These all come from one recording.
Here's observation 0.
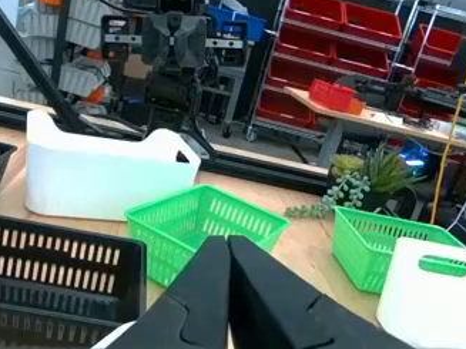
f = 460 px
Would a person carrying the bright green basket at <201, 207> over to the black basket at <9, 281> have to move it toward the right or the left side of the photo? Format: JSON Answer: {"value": "left"}
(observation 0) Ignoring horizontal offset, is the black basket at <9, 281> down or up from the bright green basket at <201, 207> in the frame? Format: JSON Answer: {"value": "down"}
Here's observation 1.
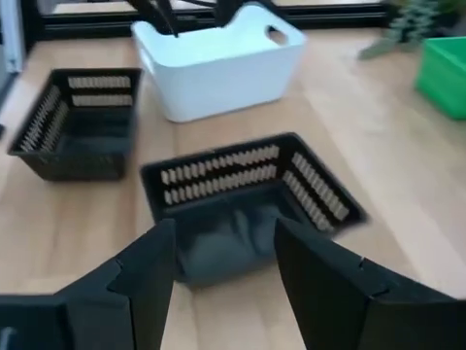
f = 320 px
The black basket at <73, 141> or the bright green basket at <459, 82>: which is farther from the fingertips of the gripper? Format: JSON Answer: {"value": "bright green basket"}
